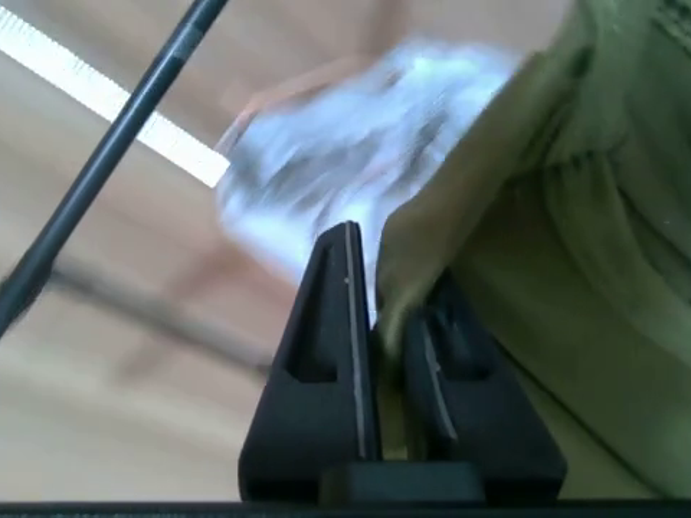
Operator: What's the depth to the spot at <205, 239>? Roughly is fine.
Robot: About 75 centimeters
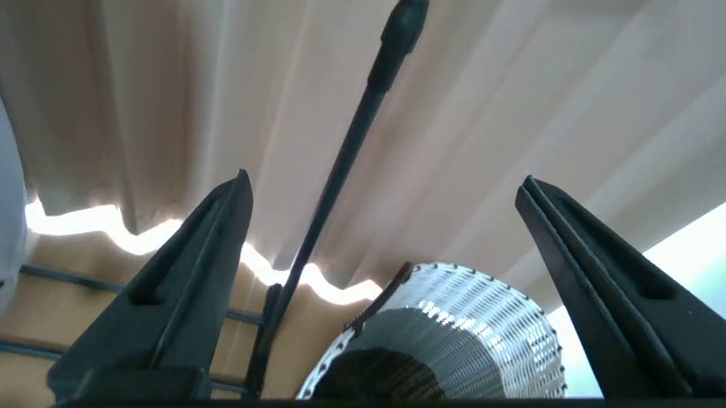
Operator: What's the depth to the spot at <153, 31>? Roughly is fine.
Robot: About 55 centimeters
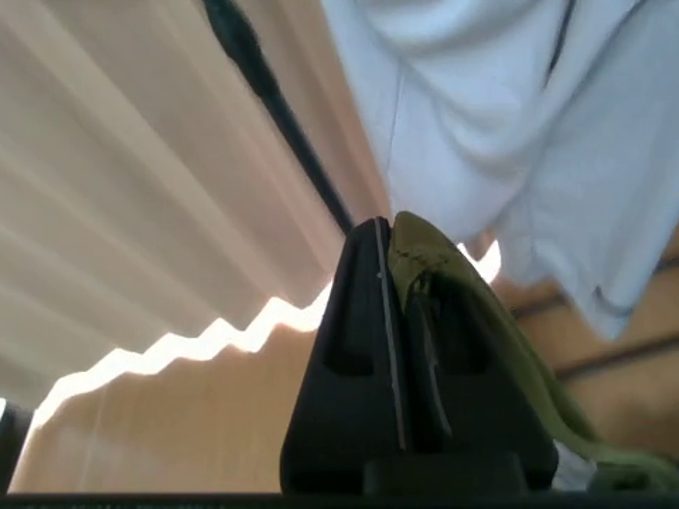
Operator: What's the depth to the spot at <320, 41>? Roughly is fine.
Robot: About 72 centimeters
